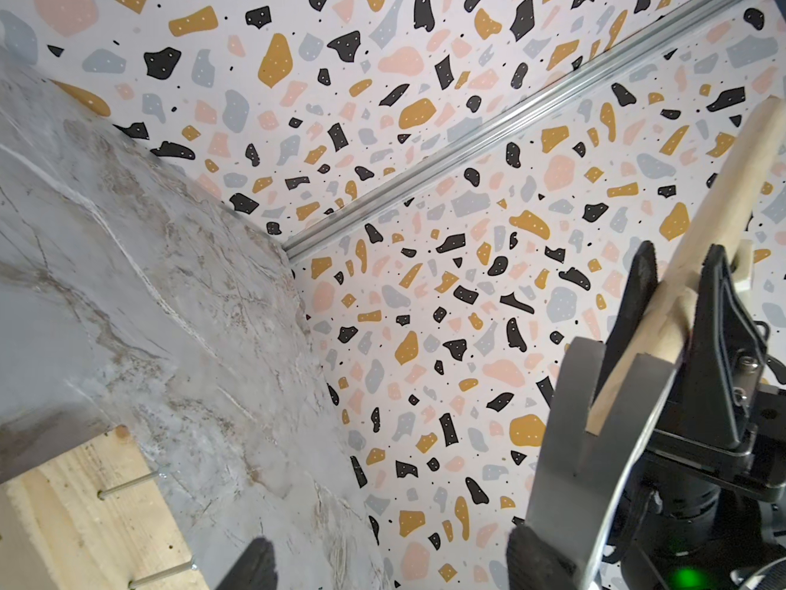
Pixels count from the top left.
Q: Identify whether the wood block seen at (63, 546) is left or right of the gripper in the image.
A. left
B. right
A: A
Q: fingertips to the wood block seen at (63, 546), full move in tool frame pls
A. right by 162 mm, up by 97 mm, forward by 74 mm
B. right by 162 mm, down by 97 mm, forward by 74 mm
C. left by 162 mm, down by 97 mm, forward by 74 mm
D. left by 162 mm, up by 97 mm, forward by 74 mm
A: C
